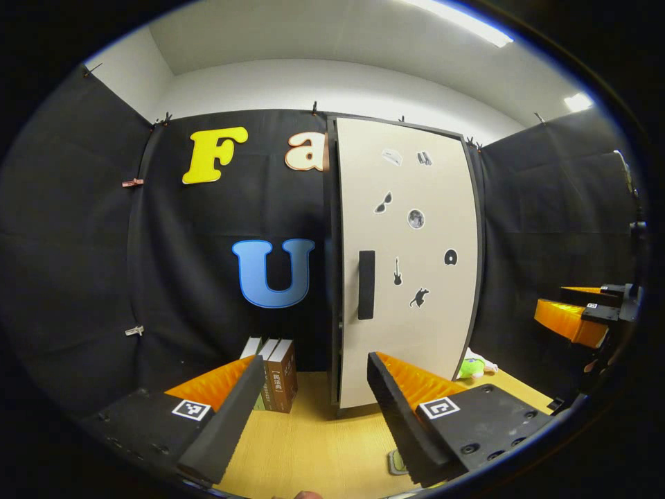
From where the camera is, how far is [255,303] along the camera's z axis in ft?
2.777

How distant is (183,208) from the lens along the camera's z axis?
0.773m

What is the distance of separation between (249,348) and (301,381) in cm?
35.1

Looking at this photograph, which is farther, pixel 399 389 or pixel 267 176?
pixel 267 176

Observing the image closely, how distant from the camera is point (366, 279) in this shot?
40.9cm

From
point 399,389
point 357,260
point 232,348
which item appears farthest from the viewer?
point 232,348

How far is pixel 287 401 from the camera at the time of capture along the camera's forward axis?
54.1cm

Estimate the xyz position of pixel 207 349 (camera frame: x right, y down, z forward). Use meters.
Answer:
(-0.558, 0.520, 0.794)

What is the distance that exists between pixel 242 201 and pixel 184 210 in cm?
26.6

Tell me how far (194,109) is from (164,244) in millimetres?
829

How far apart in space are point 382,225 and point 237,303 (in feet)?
2.331

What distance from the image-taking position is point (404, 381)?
0.351ft

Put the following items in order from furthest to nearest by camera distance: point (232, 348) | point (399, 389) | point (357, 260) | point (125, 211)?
point (232, 348) > point (125, 211) > point (357, 260) > point (399, 389)

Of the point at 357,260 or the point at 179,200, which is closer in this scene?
the point at 357,260

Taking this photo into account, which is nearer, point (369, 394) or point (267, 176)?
point (369, 394)

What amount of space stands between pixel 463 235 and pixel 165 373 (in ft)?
4.267

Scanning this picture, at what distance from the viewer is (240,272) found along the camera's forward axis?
0.837 metres

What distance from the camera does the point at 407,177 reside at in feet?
1.403

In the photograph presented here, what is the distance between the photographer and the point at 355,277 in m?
0.416

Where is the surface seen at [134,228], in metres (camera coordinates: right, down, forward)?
(-0.813, -0.105, 0.642)

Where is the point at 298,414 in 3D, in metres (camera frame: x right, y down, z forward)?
(-0.096, 0.614, 0.527)

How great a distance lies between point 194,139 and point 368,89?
99.7cm

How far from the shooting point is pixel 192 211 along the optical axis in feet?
2.584
